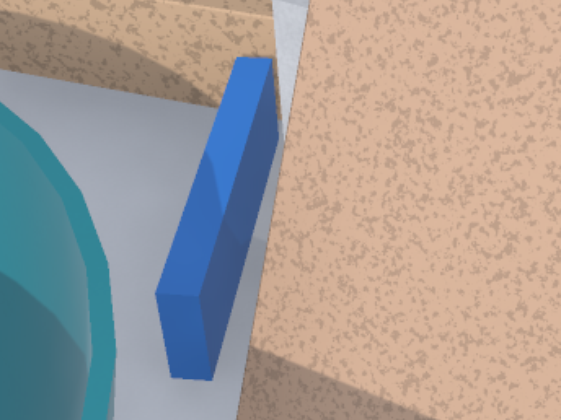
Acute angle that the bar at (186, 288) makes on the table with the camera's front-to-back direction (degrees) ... 13
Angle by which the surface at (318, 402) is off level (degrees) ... 65
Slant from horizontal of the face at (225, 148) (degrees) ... 0
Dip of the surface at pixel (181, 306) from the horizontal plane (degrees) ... 90
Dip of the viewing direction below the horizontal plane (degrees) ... 41
